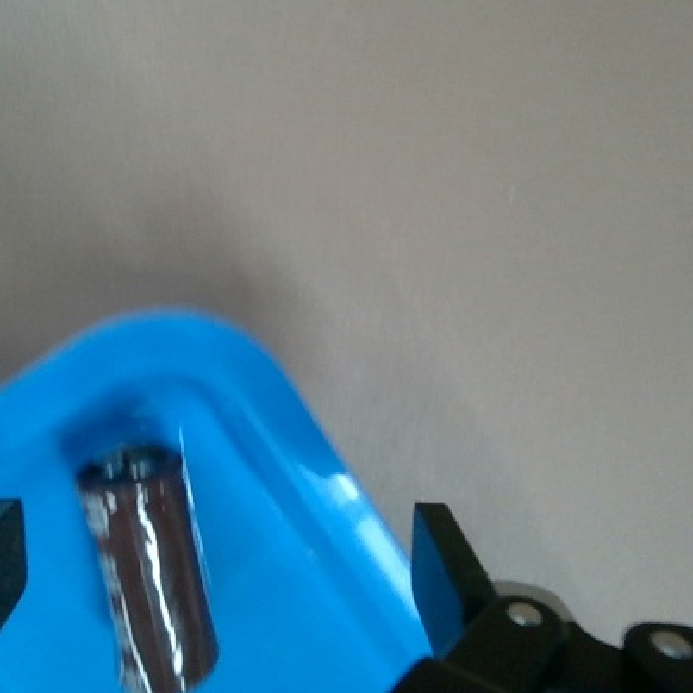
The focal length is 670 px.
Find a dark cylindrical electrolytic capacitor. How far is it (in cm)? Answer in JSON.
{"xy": [135, 493], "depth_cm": 16.8}
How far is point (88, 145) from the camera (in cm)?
18.4
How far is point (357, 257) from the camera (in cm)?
19.8
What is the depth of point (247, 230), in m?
0.193
